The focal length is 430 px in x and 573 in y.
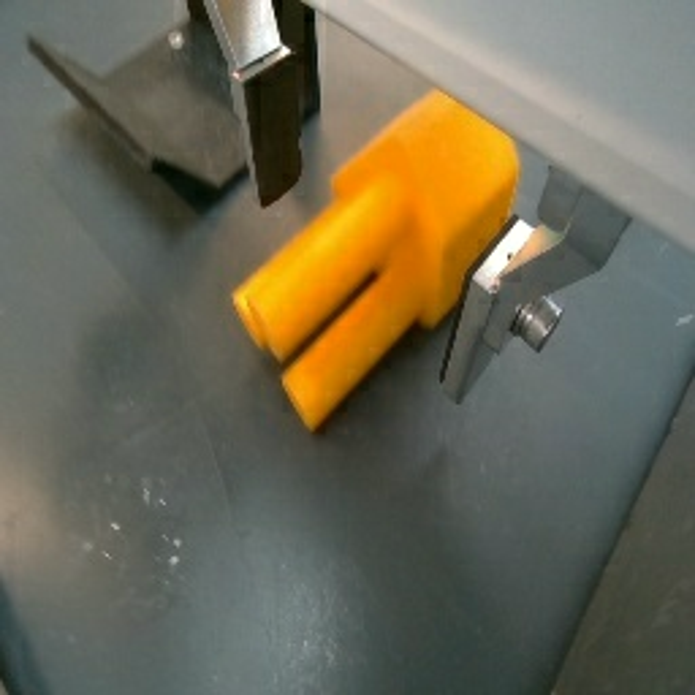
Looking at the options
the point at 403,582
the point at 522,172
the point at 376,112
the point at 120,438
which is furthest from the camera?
the point at 376,112

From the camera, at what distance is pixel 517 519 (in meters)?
0.15

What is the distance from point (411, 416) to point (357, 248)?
57 millimetres

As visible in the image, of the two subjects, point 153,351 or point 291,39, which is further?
point 291,39

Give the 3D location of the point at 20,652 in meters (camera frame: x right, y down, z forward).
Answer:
(-0.104, 0.075, 0.137)

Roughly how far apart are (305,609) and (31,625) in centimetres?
9.2

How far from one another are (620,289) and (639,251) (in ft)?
0.07

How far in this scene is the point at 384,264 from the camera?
0.16 meters

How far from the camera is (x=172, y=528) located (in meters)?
0.15

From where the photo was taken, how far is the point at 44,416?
0.17 metres

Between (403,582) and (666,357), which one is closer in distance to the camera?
(403,582)

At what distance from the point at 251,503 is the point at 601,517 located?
4.89 inches

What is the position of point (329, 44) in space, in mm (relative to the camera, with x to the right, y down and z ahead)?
(-6, -151, 280)

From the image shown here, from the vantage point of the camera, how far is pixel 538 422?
0.16 meters

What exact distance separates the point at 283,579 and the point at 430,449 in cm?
6.3

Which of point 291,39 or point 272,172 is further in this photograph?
point 291,39

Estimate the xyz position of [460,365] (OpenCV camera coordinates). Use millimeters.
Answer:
(38, 4, 135)

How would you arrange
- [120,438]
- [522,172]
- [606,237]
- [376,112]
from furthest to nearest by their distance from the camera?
[376,112], [522,172], [120,438], [606,237]

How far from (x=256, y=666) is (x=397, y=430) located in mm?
77

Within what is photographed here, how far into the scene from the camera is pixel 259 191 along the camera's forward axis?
0.16m

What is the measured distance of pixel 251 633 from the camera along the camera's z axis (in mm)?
136

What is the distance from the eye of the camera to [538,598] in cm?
13.7

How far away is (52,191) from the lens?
23.0 cm
